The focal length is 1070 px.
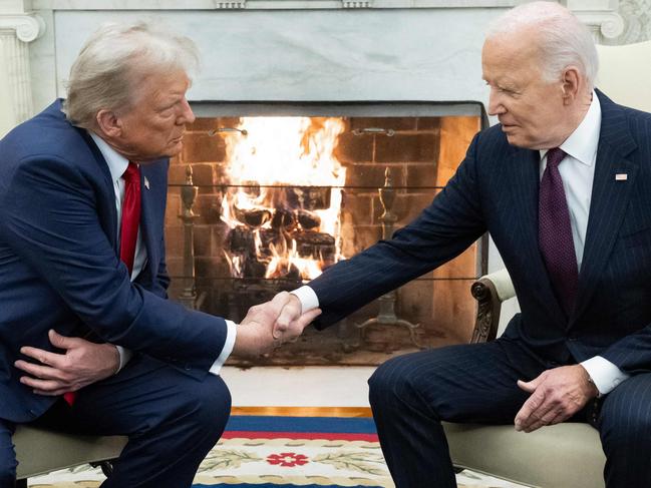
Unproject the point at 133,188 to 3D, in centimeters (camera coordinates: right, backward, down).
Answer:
(-42, -233, -12)

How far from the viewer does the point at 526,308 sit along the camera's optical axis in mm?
2387

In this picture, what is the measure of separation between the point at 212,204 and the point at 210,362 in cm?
192

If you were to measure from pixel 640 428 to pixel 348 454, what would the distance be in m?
1.41

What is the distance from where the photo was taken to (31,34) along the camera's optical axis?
3967 millimetres

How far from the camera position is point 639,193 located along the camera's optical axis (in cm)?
223

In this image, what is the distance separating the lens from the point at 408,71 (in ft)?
13.1

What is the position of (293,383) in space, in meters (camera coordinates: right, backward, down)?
(-0.12, -4.05, 0.53)

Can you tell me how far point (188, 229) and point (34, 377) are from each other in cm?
202

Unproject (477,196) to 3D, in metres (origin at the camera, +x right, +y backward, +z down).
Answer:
(0.35, -2.49, -0.11)

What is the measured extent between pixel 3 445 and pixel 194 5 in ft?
7.46

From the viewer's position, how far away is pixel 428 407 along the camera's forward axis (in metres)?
2.28

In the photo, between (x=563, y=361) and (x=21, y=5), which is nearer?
(x=563, y=361)

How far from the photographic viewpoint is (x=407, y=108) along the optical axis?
4.09m

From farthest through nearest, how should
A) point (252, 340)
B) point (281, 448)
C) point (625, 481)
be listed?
point (281, 448) → point (252, 340) → point (625, 481)

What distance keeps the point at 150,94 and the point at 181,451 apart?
2.50 ft

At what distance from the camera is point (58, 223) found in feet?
7.02

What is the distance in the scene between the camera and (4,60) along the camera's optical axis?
2.95m

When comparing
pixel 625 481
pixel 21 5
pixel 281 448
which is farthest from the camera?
pixel 21 5

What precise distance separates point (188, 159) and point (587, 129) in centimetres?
220

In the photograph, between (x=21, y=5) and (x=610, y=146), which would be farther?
(x=21, y=5)

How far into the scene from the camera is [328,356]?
4305 mm

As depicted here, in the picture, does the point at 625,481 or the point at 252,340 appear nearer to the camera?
the point at 625,481
